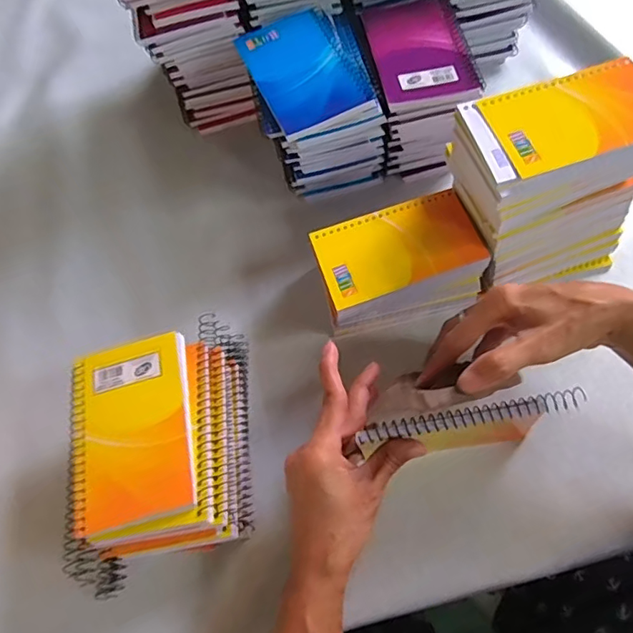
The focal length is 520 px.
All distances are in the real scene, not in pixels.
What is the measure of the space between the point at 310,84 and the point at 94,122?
31.1 cm

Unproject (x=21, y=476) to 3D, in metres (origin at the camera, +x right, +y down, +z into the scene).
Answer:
(-0.235, 0.130, 0.465)

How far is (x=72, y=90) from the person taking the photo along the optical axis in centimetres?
67.6

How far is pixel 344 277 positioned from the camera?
41.9 centimetres

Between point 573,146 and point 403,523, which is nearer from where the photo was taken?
point 573,146

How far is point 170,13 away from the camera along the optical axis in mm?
510

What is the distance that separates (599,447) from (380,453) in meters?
0.186

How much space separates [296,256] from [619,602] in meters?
0.456

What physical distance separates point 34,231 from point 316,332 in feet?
1.060

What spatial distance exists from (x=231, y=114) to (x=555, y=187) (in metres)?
0.388

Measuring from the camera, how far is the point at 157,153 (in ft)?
1.984

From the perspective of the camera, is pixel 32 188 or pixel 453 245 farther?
pixel 32 188

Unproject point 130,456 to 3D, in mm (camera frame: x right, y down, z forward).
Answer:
(-127, 98, 389)

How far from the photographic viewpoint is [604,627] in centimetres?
44.8

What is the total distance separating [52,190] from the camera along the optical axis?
604 millimetres

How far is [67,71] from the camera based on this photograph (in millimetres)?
696

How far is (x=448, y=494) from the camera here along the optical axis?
391 millimetres

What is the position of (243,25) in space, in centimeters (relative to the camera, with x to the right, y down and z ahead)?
(-6.6, -28.1, 51.8)

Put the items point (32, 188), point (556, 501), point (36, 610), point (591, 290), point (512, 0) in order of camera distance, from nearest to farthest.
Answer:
point (591, 290), point (556, 501), point (36, 610), point (512, 0), point (32, 188)

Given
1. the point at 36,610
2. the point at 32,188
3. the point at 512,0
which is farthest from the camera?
the point at 32,188

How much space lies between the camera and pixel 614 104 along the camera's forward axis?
35.6 centimetres

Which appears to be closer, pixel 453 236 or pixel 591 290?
pixel 591 290

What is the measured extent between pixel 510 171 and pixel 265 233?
0.874 feet
